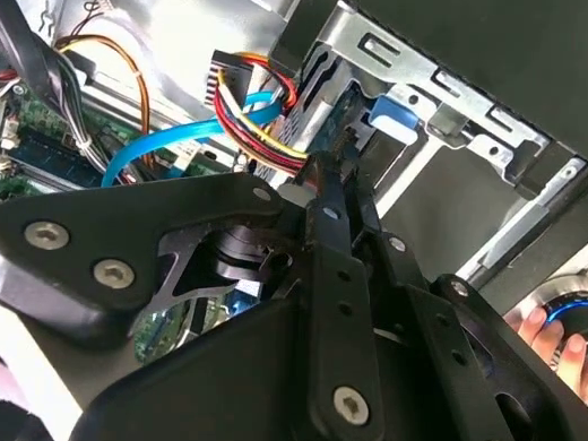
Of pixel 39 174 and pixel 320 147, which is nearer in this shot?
pixel 320 147

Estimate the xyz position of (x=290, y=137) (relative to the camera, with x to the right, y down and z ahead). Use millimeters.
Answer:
(-2, -35, 188)

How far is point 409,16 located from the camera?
115 millimetres

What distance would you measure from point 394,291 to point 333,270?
0.022m

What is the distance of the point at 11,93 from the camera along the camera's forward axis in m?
0.285

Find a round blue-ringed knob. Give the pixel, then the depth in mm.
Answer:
[572, 309], 385 mm

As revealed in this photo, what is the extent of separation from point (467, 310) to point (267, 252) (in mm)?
51

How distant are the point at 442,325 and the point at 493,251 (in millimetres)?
89

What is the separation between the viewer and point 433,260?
231 mm

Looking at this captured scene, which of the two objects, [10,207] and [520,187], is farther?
[520,187]

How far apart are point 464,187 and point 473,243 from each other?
0.054 metres

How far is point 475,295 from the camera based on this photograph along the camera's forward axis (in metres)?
0.118

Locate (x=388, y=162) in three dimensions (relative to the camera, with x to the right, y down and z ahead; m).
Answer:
(0.035, -0.021, 0.163)

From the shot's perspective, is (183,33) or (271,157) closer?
(271,157)

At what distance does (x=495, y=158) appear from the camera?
6.12 inches

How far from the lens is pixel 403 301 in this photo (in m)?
0.099

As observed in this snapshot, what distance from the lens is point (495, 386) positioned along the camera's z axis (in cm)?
10.1

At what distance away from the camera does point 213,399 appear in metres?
0.063
